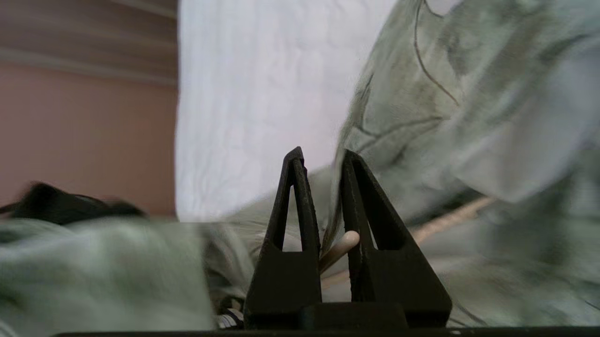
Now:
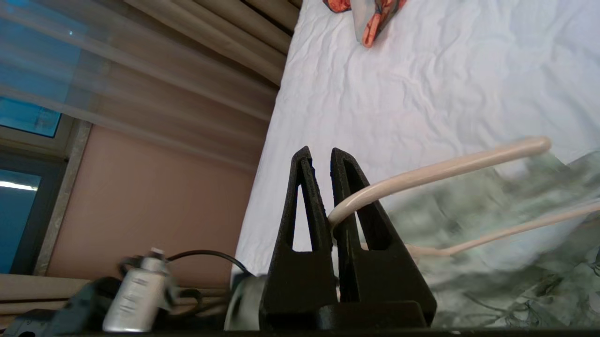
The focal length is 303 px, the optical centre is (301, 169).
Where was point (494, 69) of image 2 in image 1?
out of view
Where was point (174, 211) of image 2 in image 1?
[103, 151]
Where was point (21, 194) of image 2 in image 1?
out of view
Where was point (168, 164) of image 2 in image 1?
[74, 98]
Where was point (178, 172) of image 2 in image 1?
[92, 105]
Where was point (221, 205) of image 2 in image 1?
[158, 135]
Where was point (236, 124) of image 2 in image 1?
[149, 33]
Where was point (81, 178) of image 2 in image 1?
out of view
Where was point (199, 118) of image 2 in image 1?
[96, 30]
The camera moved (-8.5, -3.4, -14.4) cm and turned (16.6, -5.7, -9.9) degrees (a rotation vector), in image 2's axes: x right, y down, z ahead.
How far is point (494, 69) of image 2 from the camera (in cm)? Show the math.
Match in image 1: out of view, so can't triangulate
Estimated depth ≈ 50.7 cm
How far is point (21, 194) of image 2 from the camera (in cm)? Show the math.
Match in image 1: out of view, so can't triangulate
Estimated depth ≈ 115.8 cm
